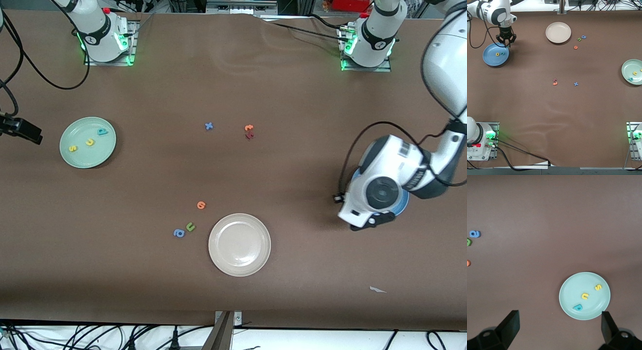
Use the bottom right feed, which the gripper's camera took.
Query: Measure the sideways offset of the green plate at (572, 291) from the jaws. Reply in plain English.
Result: About 20 mm right, I think.
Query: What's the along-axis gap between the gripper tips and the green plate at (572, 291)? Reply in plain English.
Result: 382 mm along the approach axis.
